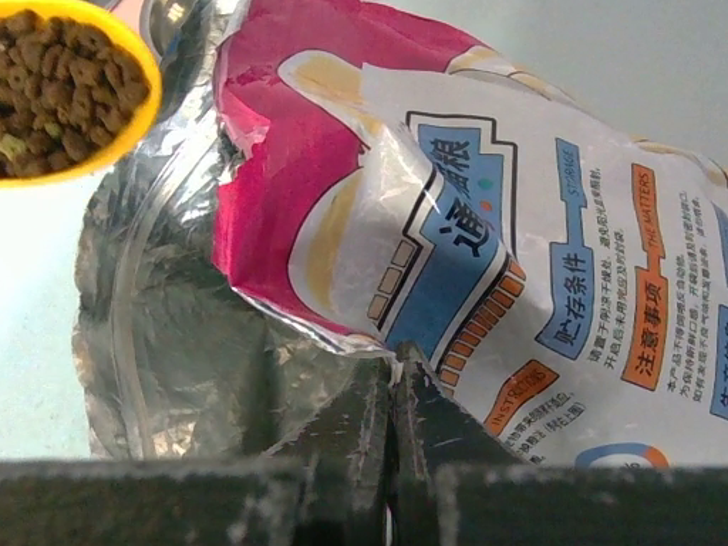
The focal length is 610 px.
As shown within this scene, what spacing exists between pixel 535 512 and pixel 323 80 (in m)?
0.136

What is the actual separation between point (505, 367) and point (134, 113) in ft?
0.405

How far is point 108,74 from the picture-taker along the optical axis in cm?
17.5

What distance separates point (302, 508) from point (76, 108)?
0.557 ft

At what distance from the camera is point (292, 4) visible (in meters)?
0.166

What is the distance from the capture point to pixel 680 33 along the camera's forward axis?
40.0cm

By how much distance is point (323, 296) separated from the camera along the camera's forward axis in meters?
0.140

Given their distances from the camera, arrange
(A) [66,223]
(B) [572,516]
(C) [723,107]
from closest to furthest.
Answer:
(B) [572,516] < (C) [723,107] < (A) [66,223]

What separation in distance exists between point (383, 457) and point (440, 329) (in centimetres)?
6.9

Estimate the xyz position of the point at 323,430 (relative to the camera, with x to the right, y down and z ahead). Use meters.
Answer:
(-0.006, 0.024, 0.092)

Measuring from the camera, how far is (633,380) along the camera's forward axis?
16.0 centimetres

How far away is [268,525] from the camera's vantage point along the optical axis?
0.033 m

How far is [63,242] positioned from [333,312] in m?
0.414

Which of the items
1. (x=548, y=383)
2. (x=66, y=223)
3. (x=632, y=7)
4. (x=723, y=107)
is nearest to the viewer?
(x=548, y=383)

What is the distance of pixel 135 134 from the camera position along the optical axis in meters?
0.175

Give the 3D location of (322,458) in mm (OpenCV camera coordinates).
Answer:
(-5, 24, 81)

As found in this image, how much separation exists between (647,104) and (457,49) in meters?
0.261

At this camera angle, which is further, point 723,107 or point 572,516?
point 723,107

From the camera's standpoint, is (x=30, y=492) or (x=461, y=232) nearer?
(x=30, y=492)

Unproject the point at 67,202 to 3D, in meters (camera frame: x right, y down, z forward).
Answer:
(-0.234, -0.056, 0.496)

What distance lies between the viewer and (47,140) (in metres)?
0.180

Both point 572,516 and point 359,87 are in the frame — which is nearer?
point 572,516

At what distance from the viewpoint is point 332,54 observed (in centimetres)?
16.2
